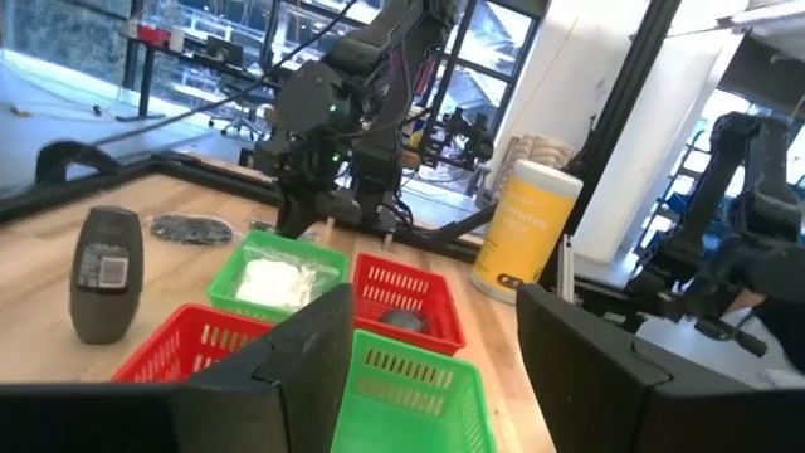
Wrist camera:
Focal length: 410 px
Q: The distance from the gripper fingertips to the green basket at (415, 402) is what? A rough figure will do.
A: 27 cm
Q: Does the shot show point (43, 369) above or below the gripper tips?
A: below
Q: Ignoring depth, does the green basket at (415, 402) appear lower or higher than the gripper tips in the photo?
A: lower
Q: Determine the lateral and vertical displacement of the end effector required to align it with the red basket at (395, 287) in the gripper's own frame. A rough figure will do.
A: left by 2 cm and down by 19 cm
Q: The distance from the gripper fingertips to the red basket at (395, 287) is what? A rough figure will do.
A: 40 cm
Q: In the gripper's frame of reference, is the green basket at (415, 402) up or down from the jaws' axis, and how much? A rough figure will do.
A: down by 20 cm
